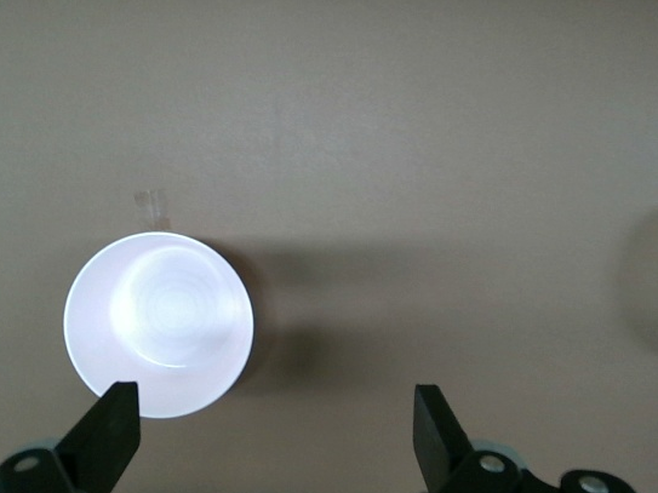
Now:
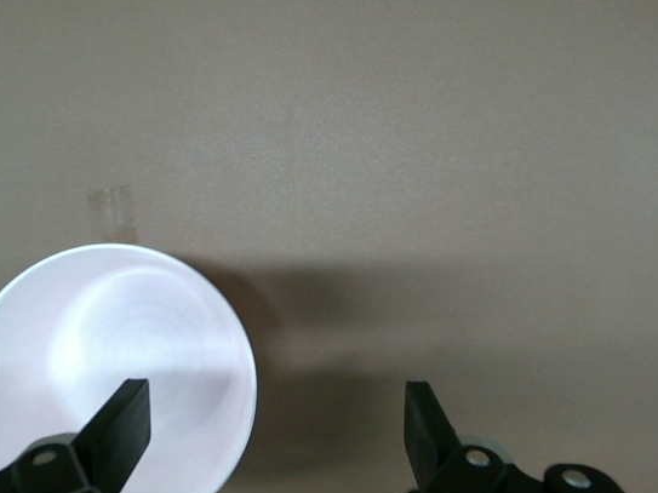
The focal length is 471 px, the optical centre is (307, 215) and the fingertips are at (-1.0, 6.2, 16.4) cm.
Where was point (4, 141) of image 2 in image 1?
[74, 156]
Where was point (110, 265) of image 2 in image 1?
[151, 245]
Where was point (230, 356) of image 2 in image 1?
[235, 309]
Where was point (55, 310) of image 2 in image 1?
[115, 276]
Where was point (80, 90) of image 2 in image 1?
[126, 119]
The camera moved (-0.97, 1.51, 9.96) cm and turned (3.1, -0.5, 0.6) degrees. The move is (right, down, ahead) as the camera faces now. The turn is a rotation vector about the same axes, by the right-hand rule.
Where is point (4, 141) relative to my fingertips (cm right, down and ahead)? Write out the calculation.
In image 1: (74, 156)
Lens distortion: small
Corrected for the turn = (74, 156) rotated by (-3.1, 0.5, -0.6) degrees = (80, 184)
Disparity in x = 80 - 4 = 76 px
Pixels from centre = 80 - 307 = -227 px
Depth = (focal length × move right - pixels from centre × move ahead) / disparity = (471 × (-0.97) - (-227) × 9.96) / 76 = (-456.87 - (-2260.92)) / 76 = 1804.05 / 76 = 23.7 cm
Right of the camera ≈ -15.5 cm
Down from the camera ≈ -3.8 cm
From the fingertips = (right, down, depth) - fingertips = (-15.5, -3.8, 23.7) - (-1.0, 6.2, 16.4) = (-14.5, -10.0, 7.3) cm
If I closed now, would that point be between the fingertips? no
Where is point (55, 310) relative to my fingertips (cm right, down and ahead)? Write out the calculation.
In image 1: (115, 276)
Lens distortion: small
Corrected for the turn = (115, 276) rotated by (-3.1, 0.5, -0.6) degrees = (119, 304)
Disparity in x = 119 - 55 = 64 px
Pixels from centre = 119 - 307 = -188 px
Depth = (focal length × move right - pixels from centre × move ahead) / disparity = (471 × (-0.97) - (-188) × 9.96) / 64 = (-456.87 - (-1872.48)) / 64 = 1415.61 / 64 = 22.1 cm
Right of the camera = (x - centre x) × depth / focal length = (55 - 307) × 22.1 / 471 = -11.8 cm
Down from the camera = (y - centre y) × depth / focal length = (310 - 215) × 22.1 / 471 = 4.5 cm
From the fingertips = (right, down, depth) - fingertips = (-11.8, 4.5, 22.1) - (-1.0, 6.2, 16.4) = (-10.8, -1.7, 5.7) cm
If I closed now, would that point be between the fingertips? no
